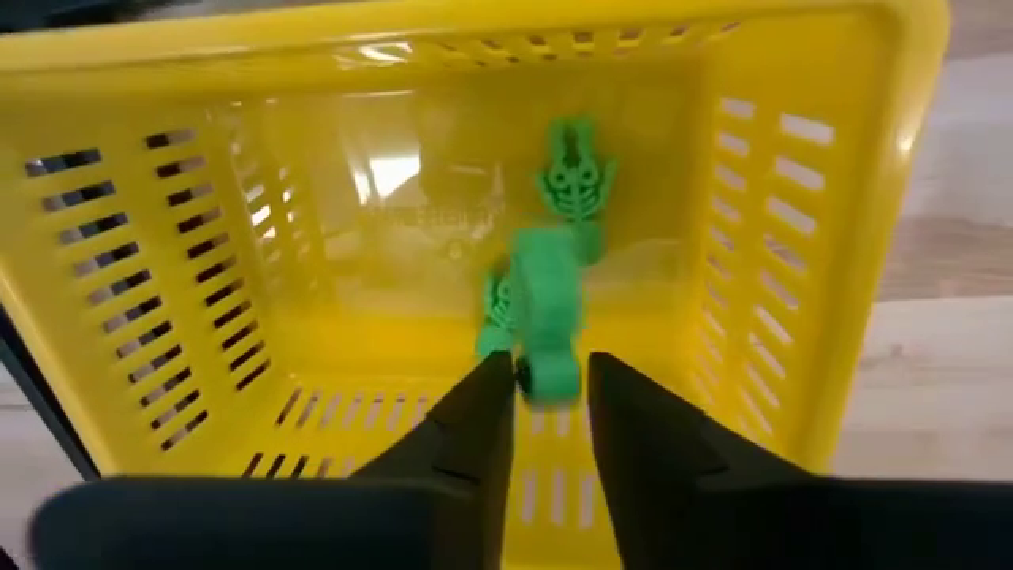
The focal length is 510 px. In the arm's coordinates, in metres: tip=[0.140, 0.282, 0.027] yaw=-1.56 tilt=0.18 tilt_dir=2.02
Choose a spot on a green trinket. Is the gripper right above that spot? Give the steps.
Green trinket: at (545, 301)
Going straight down, the gripper lands at: (557, 378)
Offset right in the picture ≈ -0.002 m
Offset up in the picture ≈ 0.022 m
Picture right, in the arm's axes = (cos(yaw), sin(yaw)) = (cos(-1.56), sin(-1.56)) = (0.011, -1.000)
Picture up, in the arm's axes = (-sin(yaw), cos(yaw)) = (1.000, 0.011)
Move = offset right × picture right + offset up × picture up = -0.002 × (0.011, -1.000) + 0.022 × (1.000, 0.011) = (0.022, 0.002) m
New position = tip + move = (0.140, 0.282) + (0.022, 0.002) = (0.162, 0.284) m
Length of the move = √(0.022² + 0.002²) = 0.022 m
Lined up (within 0.02 m)? 0.022 ≥ 0.02, so no
